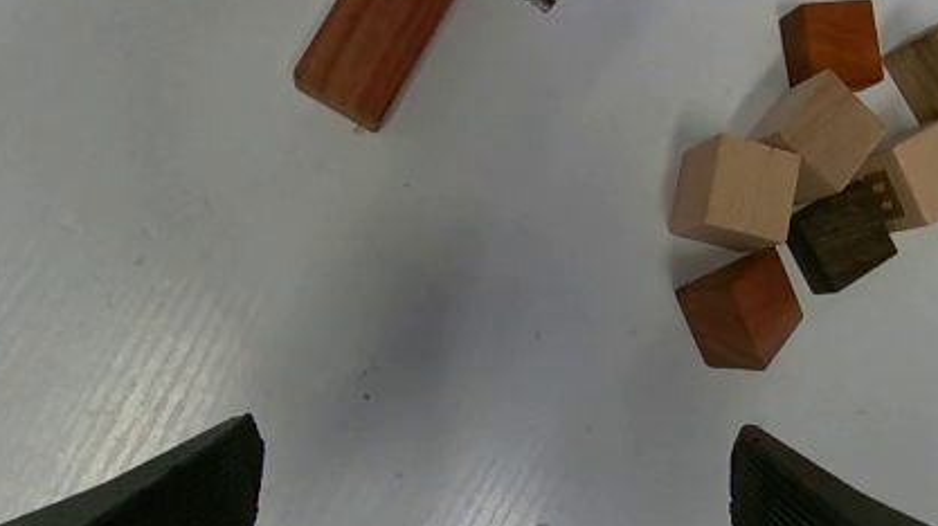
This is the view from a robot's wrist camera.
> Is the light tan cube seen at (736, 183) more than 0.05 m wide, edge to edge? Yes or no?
No
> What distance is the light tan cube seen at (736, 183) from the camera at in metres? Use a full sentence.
Seen from the camera, the light tan cube seen at (736, 183) lies at a depth of 0.28 m.
